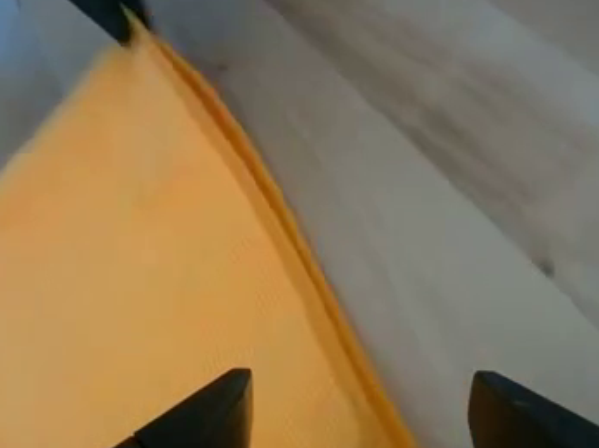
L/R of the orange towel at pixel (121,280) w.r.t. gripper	left
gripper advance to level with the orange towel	10.1 centimetres
